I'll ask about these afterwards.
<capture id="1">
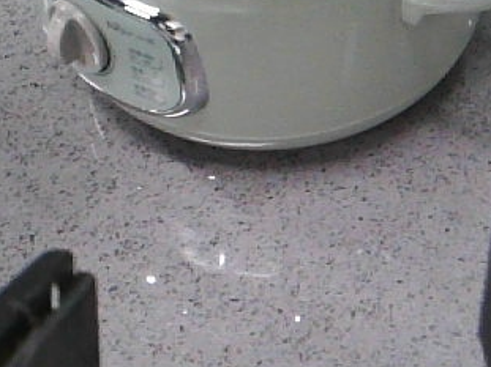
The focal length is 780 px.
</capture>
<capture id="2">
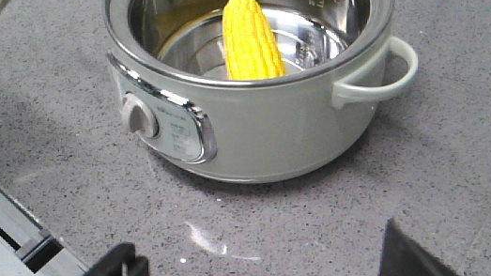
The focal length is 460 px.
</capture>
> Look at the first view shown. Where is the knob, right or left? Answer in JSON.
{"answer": "left"}
